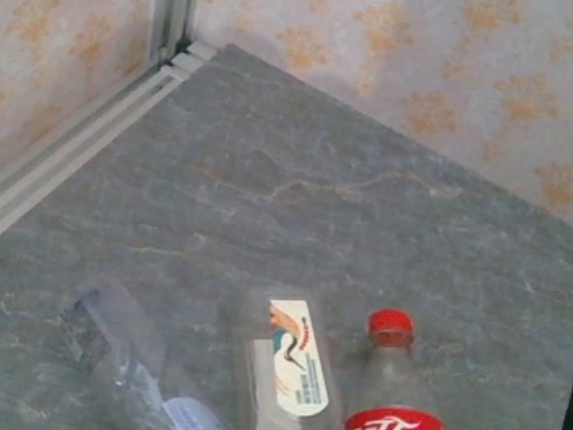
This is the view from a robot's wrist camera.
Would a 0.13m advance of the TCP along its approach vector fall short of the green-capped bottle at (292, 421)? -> Yes.
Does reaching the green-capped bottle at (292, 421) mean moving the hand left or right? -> right
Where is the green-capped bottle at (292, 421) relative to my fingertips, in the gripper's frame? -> 0.026m to the right / 0.223m down / 0.205m forward.
